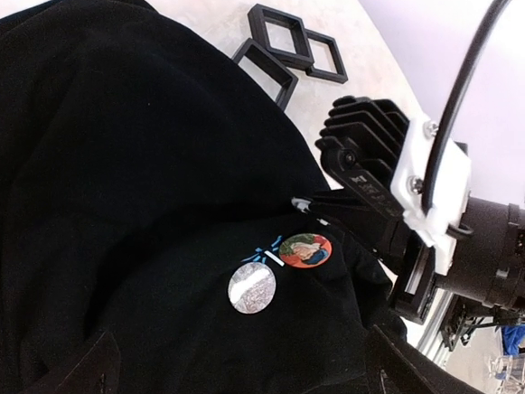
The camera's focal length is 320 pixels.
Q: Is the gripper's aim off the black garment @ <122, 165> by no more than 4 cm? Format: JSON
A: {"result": false}
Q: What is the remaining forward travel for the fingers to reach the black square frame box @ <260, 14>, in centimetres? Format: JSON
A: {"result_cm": 30.4}
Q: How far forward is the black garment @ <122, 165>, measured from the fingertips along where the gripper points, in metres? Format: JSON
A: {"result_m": 0.137}
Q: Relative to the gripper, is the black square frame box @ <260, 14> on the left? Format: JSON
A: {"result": false}
